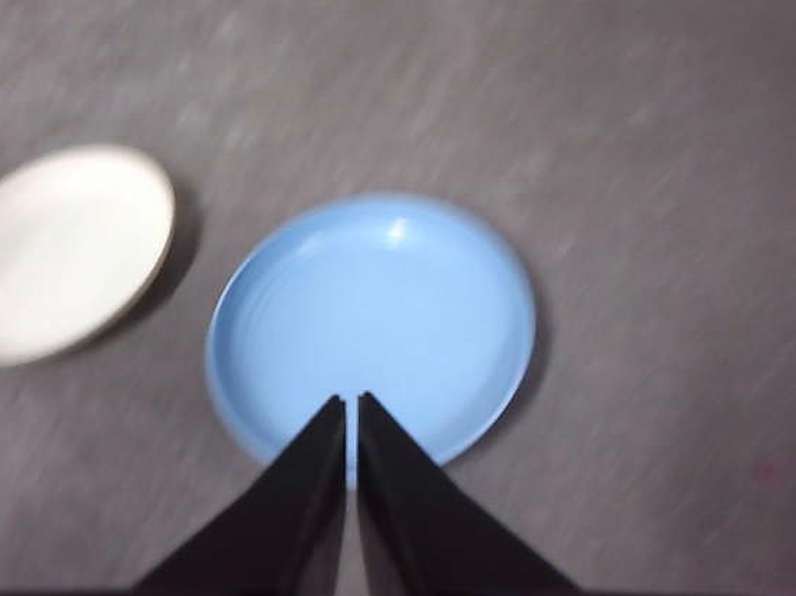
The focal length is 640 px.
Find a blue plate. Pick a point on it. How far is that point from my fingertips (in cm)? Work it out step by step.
Where the fingertips would meet: pixel (353, 415), depth: about 12.3 cm
Blue plate: pixel (389, 297), depth: about 42.6 cm
Ahead = object depth - fingertip depth = 42.6 - 12.3 = 30.3 cm
Right of the fingertips: about 2.6 cm
Down from the fingertips: about -0.5 cm
Straight-line distance = sqrt(ahead^2 + right^2 + down^2) = sqrt(30.3^2 + 2.6^2 + (-0.5)^2) = 30.4 cm
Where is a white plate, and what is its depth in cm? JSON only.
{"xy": [55, 251], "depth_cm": 51.0}
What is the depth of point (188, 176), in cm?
53.9
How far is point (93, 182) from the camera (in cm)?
53.4
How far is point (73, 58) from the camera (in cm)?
68.2
